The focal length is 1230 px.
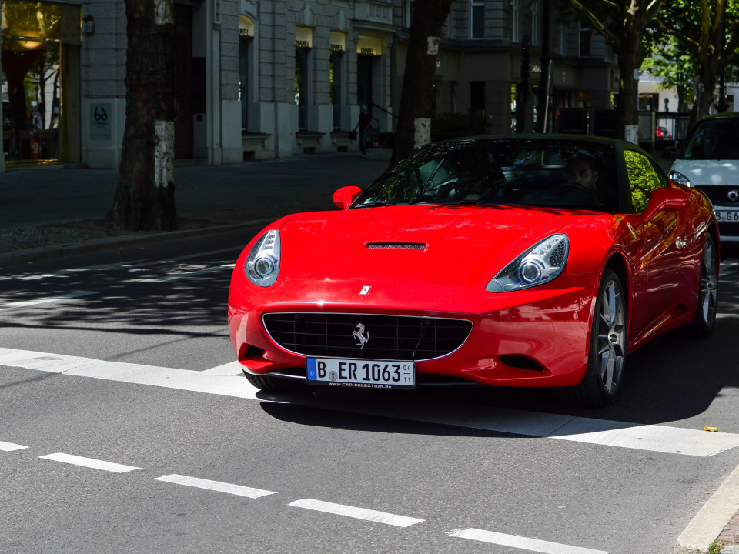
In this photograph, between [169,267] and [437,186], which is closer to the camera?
[437,186]

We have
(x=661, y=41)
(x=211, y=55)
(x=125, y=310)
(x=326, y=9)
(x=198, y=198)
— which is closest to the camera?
(x=125, y=310)

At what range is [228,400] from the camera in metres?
6.56

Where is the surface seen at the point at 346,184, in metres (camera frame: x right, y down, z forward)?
(-0.49, -1.93, 25.70)

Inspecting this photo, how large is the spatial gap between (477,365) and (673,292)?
2.38 meters

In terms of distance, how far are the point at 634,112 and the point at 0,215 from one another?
19.0 metres

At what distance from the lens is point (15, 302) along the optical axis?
33.9ft

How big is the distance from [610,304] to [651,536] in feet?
7.03

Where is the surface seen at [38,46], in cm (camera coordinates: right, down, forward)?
(-766, -534, 2867)

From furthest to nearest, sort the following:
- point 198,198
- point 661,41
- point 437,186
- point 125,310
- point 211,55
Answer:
point 661,41
point 211,55
point 198,198
point 125,310
point 437,186

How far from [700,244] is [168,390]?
376 cm

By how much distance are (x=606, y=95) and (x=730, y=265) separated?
180 feet

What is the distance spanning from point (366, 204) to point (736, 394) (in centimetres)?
233

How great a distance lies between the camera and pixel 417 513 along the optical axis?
15.2 feet

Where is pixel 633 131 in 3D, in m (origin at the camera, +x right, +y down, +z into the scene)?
(6.89, -3.78, 32.04)

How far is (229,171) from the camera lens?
29.6 m

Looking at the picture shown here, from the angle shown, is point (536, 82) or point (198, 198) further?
point (536, 82)

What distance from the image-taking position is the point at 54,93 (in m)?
29.3

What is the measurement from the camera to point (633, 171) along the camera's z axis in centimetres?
743

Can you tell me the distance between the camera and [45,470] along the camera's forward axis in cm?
520

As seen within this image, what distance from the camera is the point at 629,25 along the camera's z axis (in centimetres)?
3182

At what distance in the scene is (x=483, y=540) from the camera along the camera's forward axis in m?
4.31

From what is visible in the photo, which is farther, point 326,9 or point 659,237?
point 326,9
